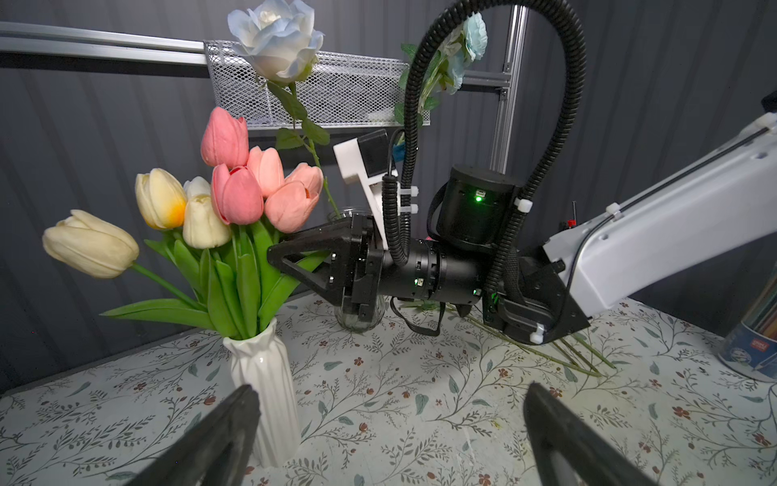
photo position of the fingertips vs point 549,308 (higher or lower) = lower
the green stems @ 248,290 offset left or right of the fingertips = left: 124 millimeters
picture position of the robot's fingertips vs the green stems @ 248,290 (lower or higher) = lower
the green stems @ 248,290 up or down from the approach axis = down
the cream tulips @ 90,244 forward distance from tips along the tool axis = 94 millimeters
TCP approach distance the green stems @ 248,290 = 136 millimeters
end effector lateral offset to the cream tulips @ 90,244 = left: 194 millimeters
